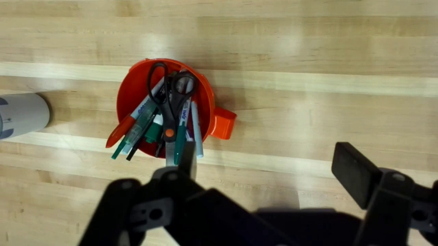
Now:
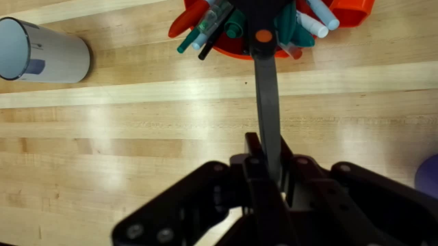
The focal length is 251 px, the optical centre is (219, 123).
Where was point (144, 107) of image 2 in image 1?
[94, 155]
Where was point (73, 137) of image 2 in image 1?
[35, 168]
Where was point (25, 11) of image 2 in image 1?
out of view
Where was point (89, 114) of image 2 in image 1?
[49, 153]
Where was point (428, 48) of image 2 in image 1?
[274, 148]
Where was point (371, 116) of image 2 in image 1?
[242, 182]
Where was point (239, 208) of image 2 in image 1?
[161, 229]
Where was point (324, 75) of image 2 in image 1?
[216, 153]
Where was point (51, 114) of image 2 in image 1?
[15, 149]
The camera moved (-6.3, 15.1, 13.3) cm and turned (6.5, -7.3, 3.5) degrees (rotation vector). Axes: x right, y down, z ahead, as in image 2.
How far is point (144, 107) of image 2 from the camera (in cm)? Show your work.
Same point in image 1: (94, 155)
Lens distortion: small
Without the rotation = (94, 155) rotated by (-6.5, 7.3, -3.5) degrees = (132, 188)
Disparity in y = 188 − 107 = 81 px
Pixels from centre = 188 − 123 = 65 px
Depth = (focal length × move down − pixels from centre × move ahead) / disparity = (251 × 15.1 − 65 × 13.3) / 81 = (3790.1 − 864.5) / 81 = 2925.6 / 81 = 36.1 cm
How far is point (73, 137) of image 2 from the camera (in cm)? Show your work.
Same point in image 1: (35, 168)
Lens distortion: small
Without the rotation = (35, 168) rotated by (-6.5, 7.3, -3.5) degrees = (80, 203)
Disparity in y = 203 − 137 = 66 px
Pixels from centre = 203 − 123 = 80 px
Depth = (focal length × move down − pixels from centre × move ahead) / disparity = (251 × 15.1 − 80 × 13.3) / 66 = (3790.1 − 1064) / 66 = 2726.1 / 66 = 41.3 cm
